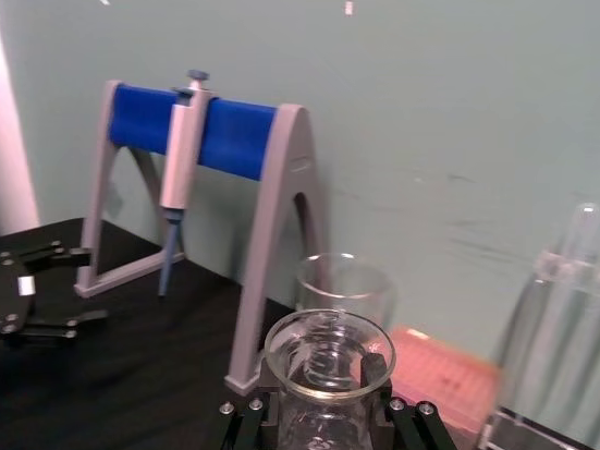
Camera-to-point at (19, 71) range? Use a full sentence.
The range from the camera to the point at (19, 71) is 87.6 centimeters.
What's nearer the camera in this picture, the point at (398, 151) or the point at (132, 290)? Use a full sentence.
Between the point at (398, 151) and the point at (132, 290), the lens is nearest to the point at (398, 151).
What's the distance to the point at (252, 430) from the camera position? Use a full sentence.
Along the camera's viewing axis, the point at (252, 430) is 12.7 centimeters out.
